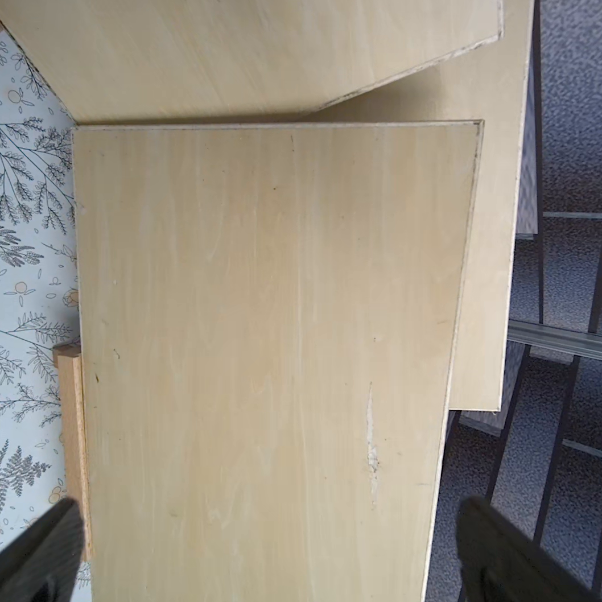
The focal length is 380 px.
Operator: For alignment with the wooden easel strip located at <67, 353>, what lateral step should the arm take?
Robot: Left: 178mm.
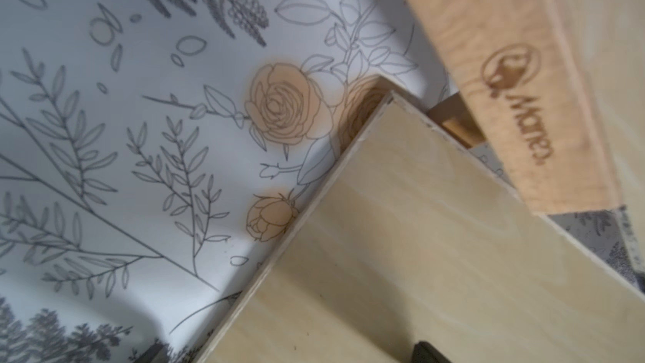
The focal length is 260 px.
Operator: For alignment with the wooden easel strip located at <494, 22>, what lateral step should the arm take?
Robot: Right: 44mm.
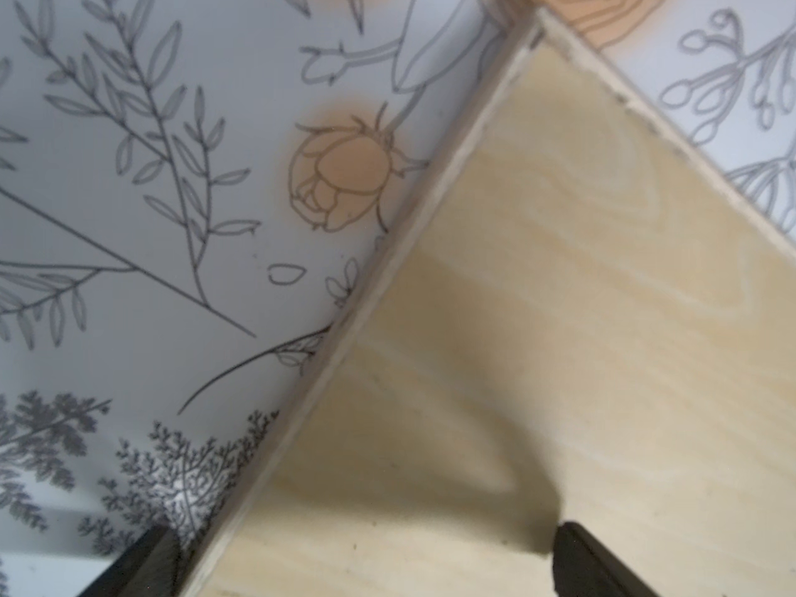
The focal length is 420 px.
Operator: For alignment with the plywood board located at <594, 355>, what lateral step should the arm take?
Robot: Right: 51mm.
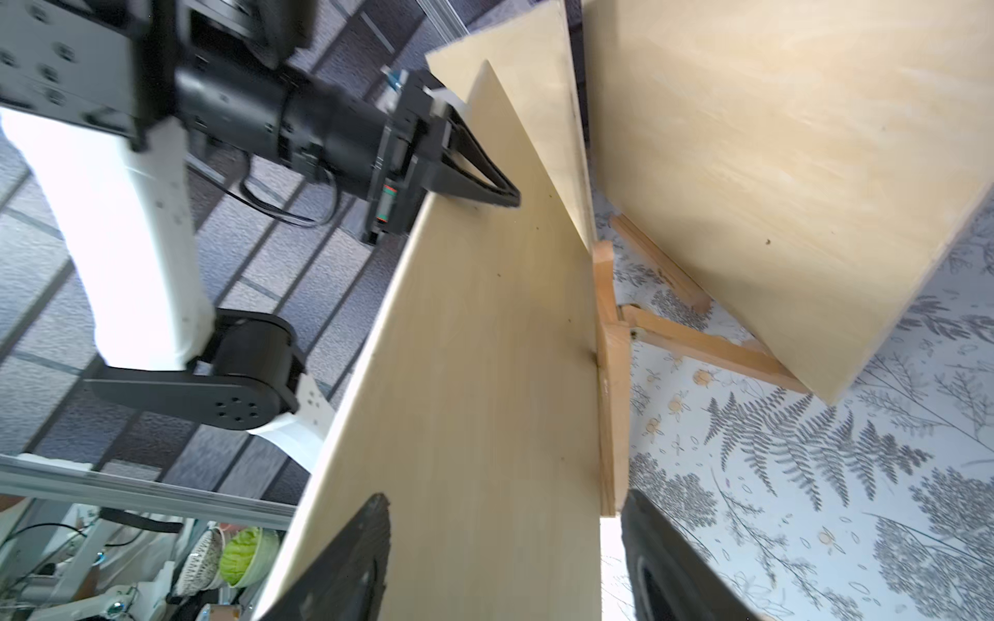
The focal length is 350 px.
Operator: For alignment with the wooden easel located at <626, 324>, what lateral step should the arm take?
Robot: Right: 76mm.
